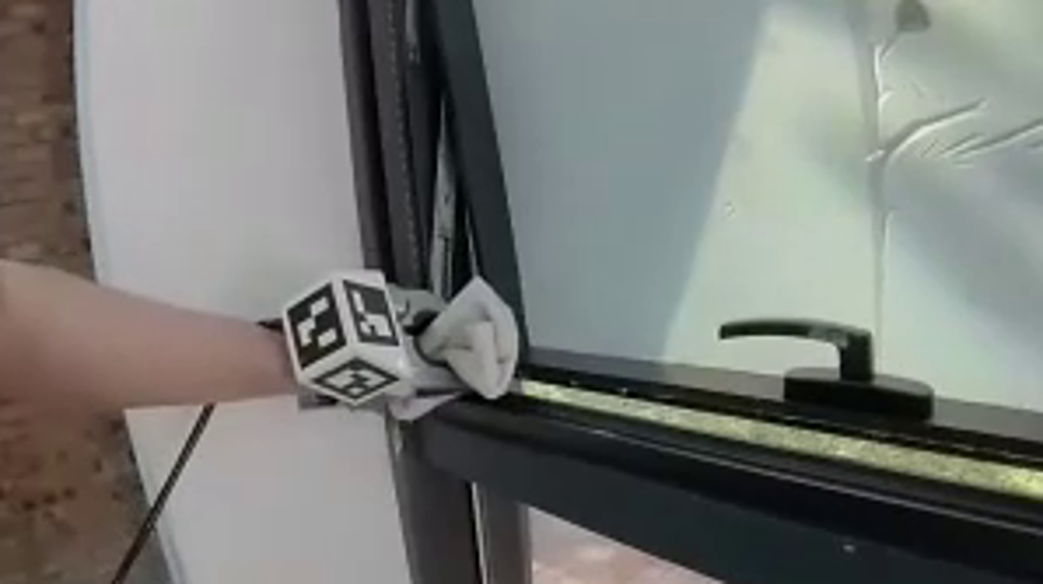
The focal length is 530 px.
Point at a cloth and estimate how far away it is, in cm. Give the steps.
Pixel: (467, 337)
Edges: (441, 306), (513, 378)
Span in pixels = √((513 − 441)² + (378 − 306)²) = 102 px
Actual span ≈ 9.1 cm
Depth = focal length × actual span ÷ span in pixels = 530 × 9.1 ÷ 102 = 47.3 cm
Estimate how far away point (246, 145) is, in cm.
45.4
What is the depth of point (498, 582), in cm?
68.3
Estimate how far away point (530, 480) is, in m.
0.46
